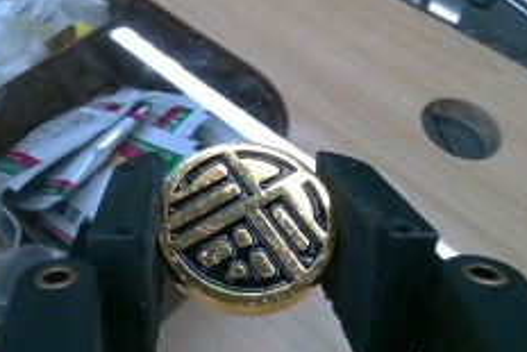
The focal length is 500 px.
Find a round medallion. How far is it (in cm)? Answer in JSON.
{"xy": [246, 235], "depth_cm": 8.1}
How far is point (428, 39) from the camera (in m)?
0.357
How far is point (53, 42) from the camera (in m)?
0.269
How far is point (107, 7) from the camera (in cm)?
29.2
